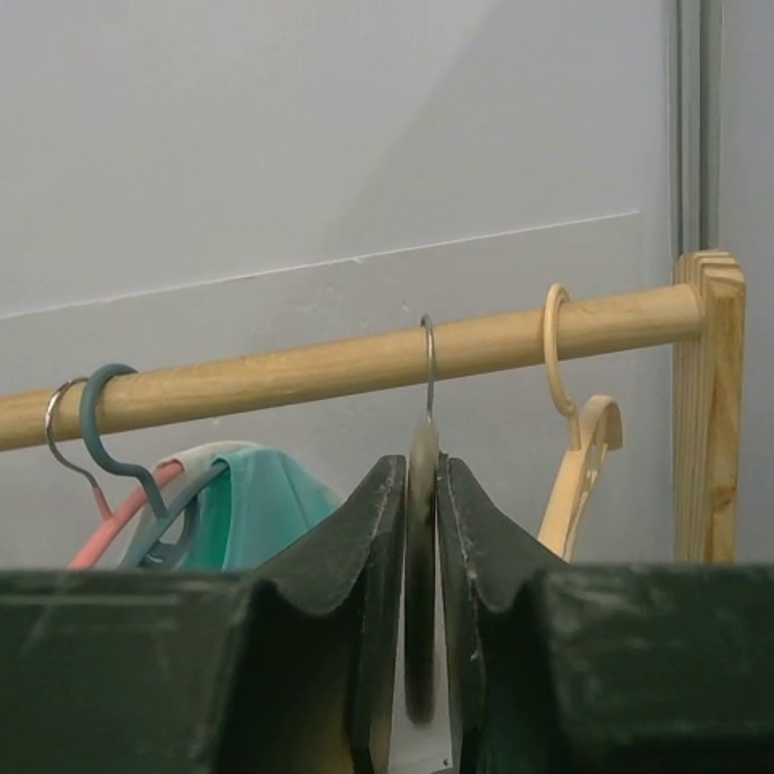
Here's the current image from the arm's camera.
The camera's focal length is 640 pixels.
> The wooden rod at pixel <615, 323>: how far in front of the fingers, along the direction the hand points (meters)? Answer in a sentence.
Along the tool axis, the wooden rod at pixel <615, 323> sits beyond the tool tip by 0.138 meters.
> Is the target, the wooden rod at pixel <615, 323>, left or right of where the fingers are? Answer in a sentence.
Relative to my fingers, the wooden rod at pixel <615, 323> is on my right.
